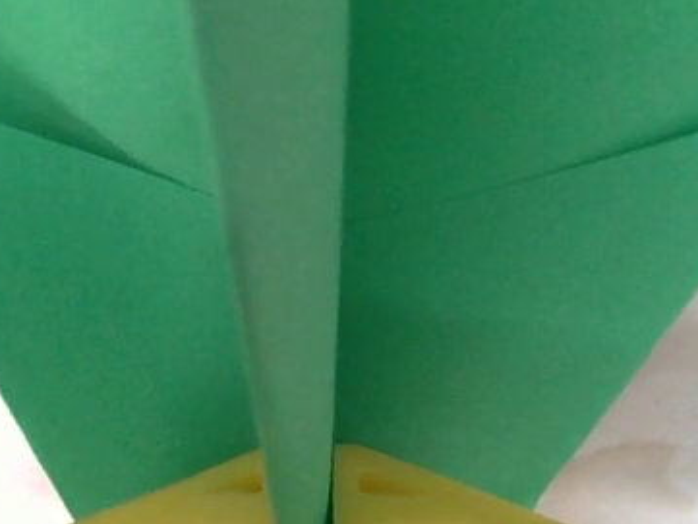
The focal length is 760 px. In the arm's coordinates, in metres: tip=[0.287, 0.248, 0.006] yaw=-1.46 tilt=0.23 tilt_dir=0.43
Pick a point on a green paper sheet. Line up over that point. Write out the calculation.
Green paper sheet: pixel (412, 105)
Spot straight below the gripper: (317, 479)
Gap right in the picture ≈ 0.010 m
Gap up in the picture ≈ 0.046 m
Picture right, in the arm's axes = (cos(yaw), sin(yaw)) = (cos(-1.46), sin(-1.46)) = (0.111, -0.994)
Picture up, in the arm's axes = (-sin(yaw), cos(yaw)) = (0.994, 0.111)
Move = gap right × picture right + gap up × picture up = 0.010 × (0.111, -0.994) + 0.046 × (0.994, 0.111) = (0.047, -0.005) m
Goal = tip + move = (0.287, 0.248) + (0.047, -0.005) = (0.334, 0.243) m
Length of the move = √(0.047² + (-0.005)²) = 0.047 m
Lined up to begin with (within 0.02 m)? 0.047 ≥ 0.02, so no
